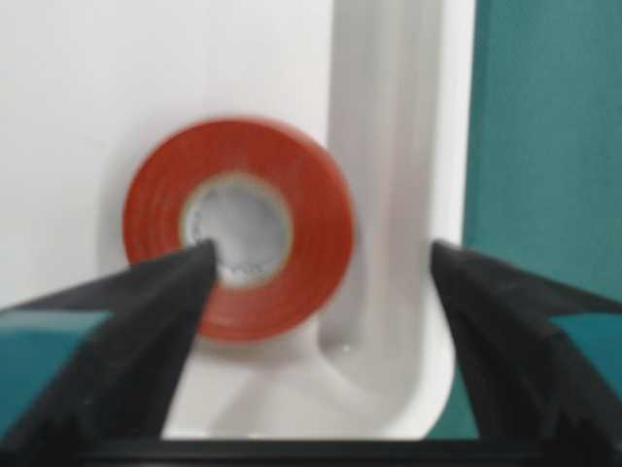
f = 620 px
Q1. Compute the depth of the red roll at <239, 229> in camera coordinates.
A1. 21.2 cm

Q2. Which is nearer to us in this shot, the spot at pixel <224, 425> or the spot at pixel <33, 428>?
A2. The spot at pixel <33, 428>

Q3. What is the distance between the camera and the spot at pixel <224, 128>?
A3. 19.3 cm

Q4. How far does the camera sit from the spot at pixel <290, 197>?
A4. 19.4 cm

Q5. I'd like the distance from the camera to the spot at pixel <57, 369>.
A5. 8.9 cm

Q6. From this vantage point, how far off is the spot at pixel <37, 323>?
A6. 9.8 cm

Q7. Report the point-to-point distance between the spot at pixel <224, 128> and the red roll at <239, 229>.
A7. 3.7 cm

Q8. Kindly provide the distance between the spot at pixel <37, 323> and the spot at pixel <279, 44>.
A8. 13.5 cm

